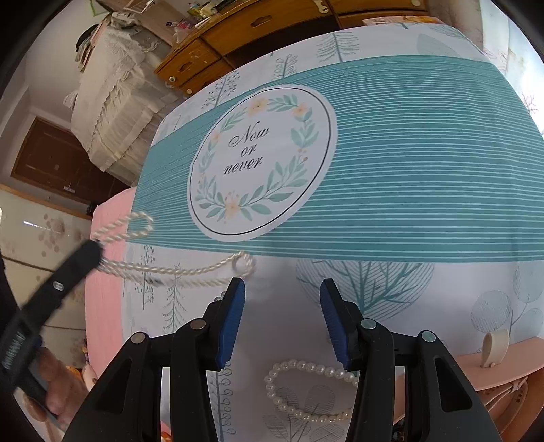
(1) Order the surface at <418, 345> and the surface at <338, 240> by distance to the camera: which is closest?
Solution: The surface at <418, 345>.
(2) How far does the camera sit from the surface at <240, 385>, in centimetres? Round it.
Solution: 16 centimetres.
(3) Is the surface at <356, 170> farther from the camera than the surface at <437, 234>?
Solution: Yes.
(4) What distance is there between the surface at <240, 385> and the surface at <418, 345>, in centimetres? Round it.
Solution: 17 centimetres.
